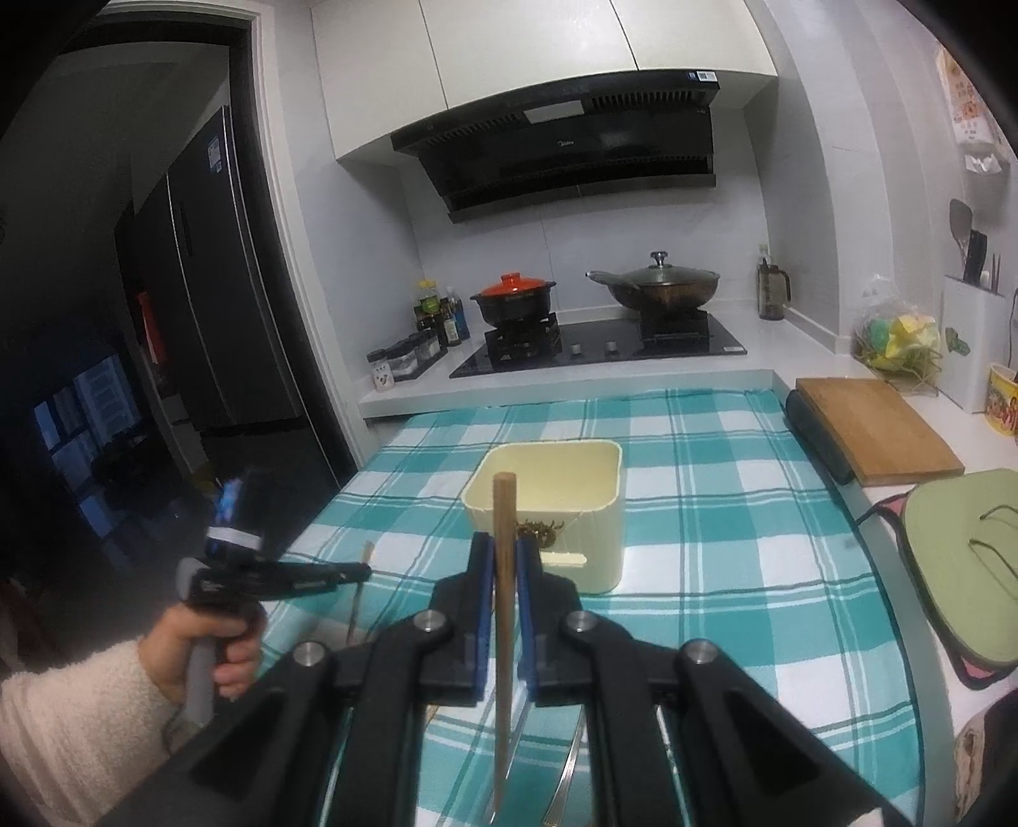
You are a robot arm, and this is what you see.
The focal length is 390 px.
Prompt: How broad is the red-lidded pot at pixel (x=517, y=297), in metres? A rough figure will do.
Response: 0.20

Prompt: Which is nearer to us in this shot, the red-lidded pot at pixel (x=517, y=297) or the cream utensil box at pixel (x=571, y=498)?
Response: cream utensil box

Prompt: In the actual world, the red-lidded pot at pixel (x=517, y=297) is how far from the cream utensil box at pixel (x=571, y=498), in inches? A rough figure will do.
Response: 27

